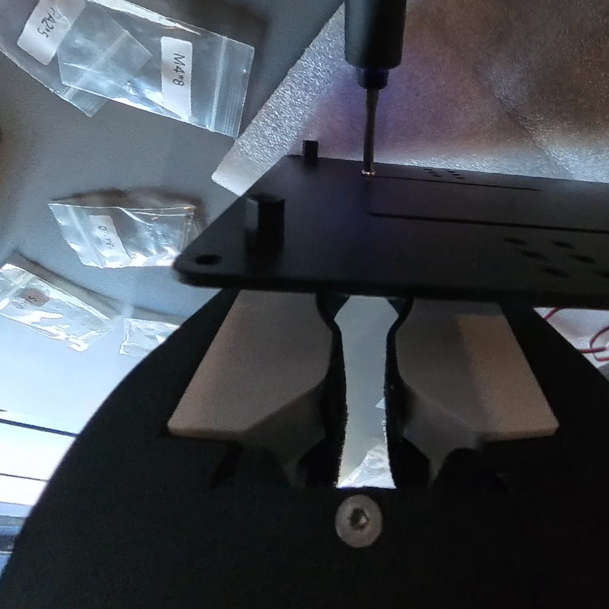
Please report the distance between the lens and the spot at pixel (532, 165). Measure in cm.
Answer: Roughly 16.6 centimeters
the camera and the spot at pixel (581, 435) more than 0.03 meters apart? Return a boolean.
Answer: True
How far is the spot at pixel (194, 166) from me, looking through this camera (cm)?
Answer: Roughly 18.3 centimeters
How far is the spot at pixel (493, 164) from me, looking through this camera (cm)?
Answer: Roughly 16.7 centimeters
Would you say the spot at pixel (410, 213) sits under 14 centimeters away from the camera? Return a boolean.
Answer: True
